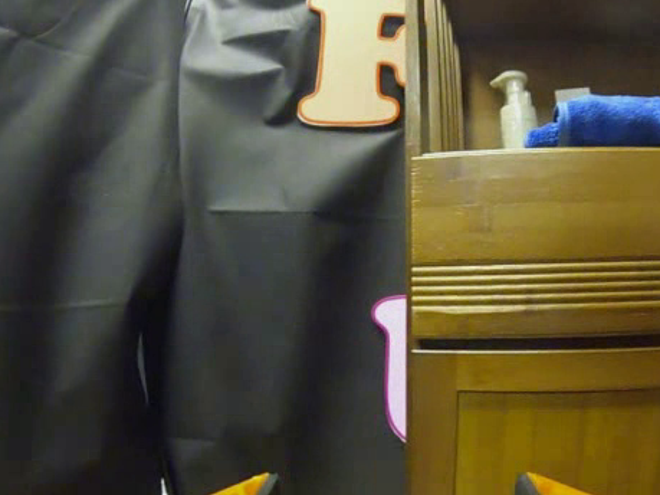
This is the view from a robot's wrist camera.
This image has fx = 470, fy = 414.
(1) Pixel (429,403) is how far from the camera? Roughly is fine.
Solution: Its depth is about 0.29 m.
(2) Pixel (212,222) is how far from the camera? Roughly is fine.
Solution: Its depth is about 0.64 m.
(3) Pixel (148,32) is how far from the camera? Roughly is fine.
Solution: Its depth is about 0.65 m.
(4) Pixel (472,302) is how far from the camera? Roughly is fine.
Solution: Its depth is about 0.28 m.
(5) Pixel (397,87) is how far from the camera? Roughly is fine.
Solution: Its depth is about 0.73 m.
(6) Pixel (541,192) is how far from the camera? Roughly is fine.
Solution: Its depth is about 0.28 m.
